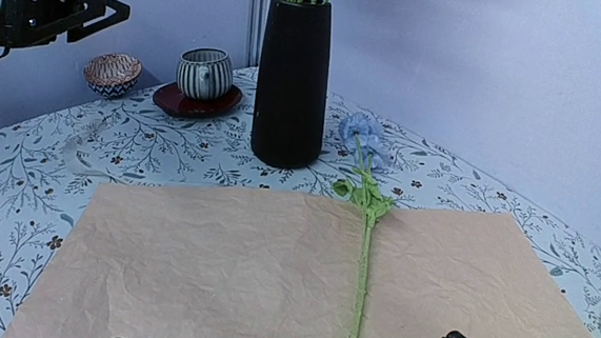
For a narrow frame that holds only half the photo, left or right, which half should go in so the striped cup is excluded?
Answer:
right
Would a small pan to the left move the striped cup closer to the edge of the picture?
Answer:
no
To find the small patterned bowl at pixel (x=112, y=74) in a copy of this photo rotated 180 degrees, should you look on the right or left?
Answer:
right
